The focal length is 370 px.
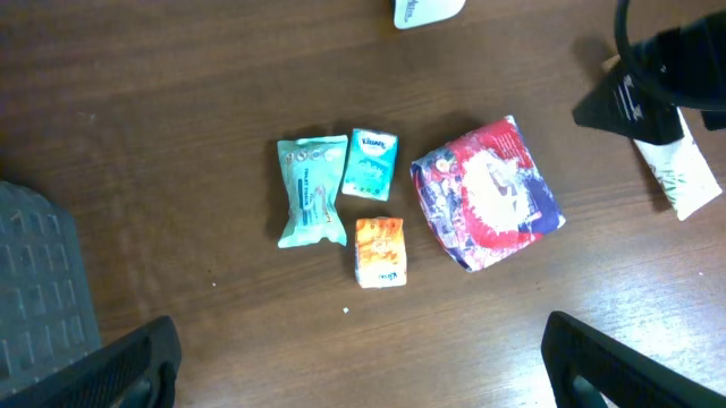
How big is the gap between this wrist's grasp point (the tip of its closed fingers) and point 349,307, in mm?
341

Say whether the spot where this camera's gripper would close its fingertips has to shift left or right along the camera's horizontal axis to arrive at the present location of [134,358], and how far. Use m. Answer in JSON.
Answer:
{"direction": "left", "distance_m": 0.048}

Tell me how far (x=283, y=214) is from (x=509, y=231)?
25.2cm

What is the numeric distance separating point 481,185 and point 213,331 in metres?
0.337

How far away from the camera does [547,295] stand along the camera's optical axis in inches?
17.38

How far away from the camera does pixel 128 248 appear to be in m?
0.413

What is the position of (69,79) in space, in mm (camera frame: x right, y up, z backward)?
(-344, 146, -425)

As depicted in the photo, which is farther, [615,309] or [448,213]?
[615,309]

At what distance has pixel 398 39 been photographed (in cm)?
45.6

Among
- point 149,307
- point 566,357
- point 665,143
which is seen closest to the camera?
point 566,357

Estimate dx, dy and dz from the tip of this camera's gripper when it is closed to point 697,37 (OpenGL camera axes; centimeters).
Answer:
(19.0, 12.9, -11.3)

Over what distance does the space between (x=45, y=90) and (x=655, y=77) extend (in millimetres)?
586

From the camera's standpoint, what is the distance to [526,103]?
0.460 metres

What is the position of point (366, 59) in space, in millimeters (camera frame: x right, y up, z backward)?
(3, 178, -451)

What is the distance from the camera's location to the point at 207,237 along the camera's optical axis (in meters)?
0.420

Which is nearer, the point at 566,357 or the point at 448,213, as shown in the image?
the point at 566,357

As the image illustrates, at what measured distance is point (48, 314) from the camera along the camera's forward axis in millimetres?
324

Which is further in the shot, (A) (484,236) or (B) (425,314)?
(B) (425,314)

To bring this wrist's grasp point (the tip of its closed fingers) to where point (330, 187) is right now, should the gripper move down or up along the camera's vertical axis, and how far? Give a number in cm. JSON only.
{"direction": "up", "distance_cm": 5.2}

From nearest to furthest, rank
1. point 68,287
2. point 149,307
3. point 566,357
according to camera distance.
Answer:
point 566,357, point 68,287, point 149,307

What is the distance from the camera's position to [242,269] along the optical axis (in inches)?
16.55

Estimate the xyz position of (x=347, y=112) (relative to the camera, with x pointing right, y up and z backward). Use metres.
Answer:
(-0.021, 0.111, -0.444)

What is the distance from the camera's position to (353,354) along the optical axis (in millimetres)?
421

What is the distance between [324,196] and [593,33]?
410 mm

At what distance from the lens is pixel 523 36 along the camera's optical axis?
46.7cm

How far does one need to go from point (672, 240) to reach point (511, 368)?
261 mm

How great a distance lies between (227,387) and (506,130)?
0.418 meters
